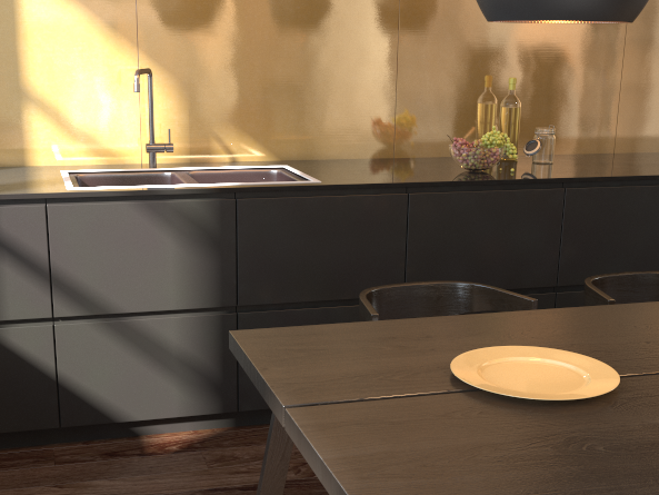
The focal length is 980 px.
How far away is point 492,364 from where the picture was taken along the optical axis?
7.21ft

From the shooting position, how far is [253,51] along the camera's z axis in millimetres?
3996

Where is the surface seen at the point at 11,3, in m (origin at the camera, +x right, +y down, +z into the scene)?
(-1.18, -0.90, 3.69)

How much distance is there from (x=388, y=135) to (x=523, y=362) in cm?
215

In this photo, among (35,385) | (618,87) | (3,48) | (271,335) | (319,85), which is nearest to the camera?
(271,335)

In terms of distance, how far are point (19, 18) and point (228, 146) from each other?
923 mm

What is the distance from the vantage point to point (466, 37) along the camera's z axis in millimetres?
4251

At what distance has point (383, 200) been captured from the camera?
3.53 metres

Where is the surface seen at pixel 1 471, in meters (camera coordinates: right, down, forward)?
(-1.08, 0.73, 3.16)

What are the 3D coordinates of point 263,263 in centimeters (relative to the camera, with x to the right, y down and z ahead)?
(-23, 6, 344)

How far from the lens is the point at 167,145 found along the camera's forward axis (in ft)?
12.5

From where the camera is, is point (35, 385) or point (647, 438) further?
point (35, 385)

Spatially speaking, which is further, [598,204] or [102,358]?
[598,204]

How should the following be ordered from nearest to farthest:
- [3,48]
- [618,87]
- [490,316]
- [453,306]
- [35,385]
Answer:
[490,316] → [453,306] → [35,385] → [3,48] → [618,87]

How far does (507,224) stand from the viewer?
369 cm

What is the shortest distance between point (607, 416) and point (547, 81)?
2.74 m

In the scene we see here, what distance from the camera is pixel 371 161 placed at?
412 cm

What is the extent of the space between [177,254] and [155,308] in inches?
8.0

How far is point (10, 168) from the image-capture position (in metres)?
3.75

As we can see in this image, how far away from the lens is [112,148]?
390 cm

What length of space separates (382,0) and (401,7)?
9 centimetres

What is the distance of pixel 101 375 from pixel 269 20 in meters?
1.58

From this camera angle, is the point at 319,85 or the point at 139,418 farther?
the point at 319,85
